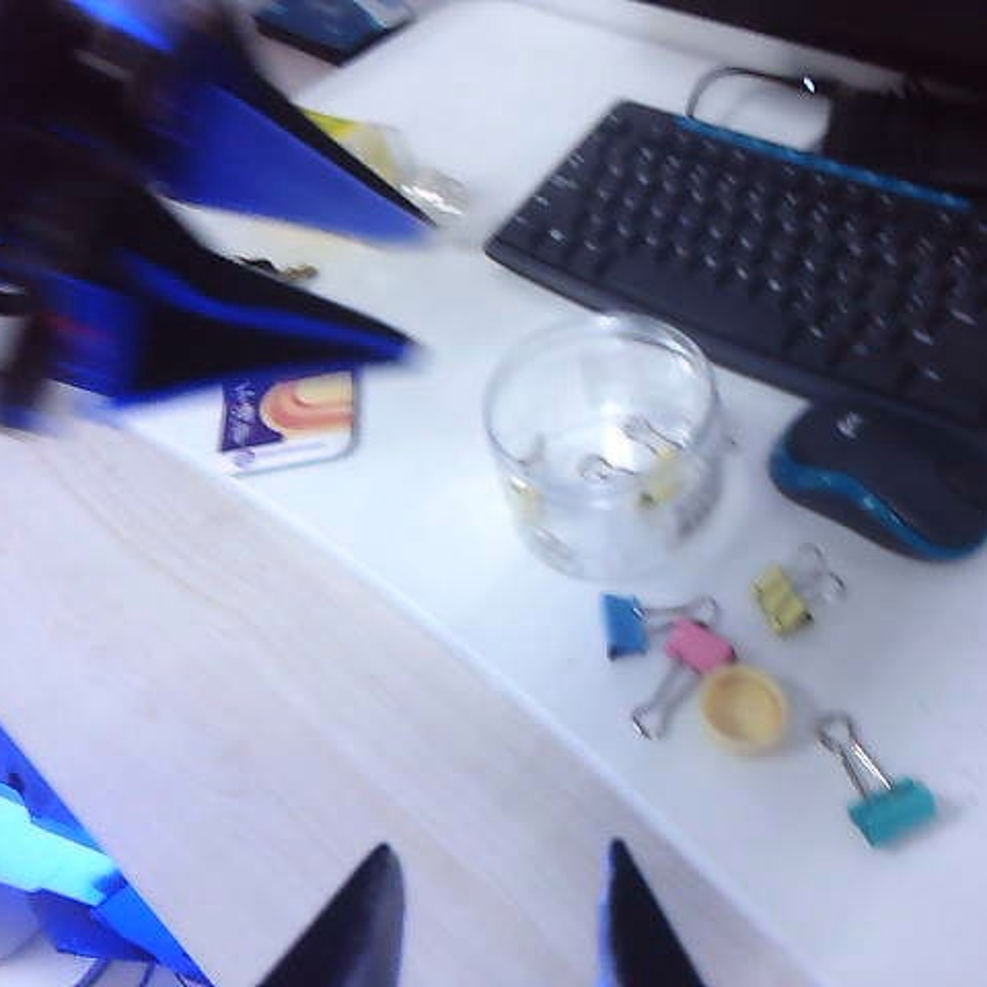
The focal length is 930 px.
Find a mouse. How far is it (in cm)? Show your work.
Position in the image: (887, 473)
Opposite edges: (860, 534), (917, 420)
Size in the image = sqrt((917 - 860)**2 + (534 - 420)**2) = 127 px
Physical size ~ 5.4 cm
Distance = focal length * physical size / size in the image = 930 * 5.4 / 127 = 39.5 cm
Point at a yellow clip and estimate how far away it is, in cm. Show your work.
Position in the image: (786, 611)
Opposite edges: (763, 577), (797, 628)
Size in the image = sqrt((797 - 763)**2 + (628 - 577)**2) = 61 px
Physical size ~ 2.6 cm
Distance = focal length * physical size / size in the image = 930 * 2.6 / 61 = 39.6 cm
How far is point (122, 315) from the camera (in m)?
0.216
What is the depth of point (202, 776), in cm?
43.5
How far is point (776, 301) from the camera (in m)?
0.470
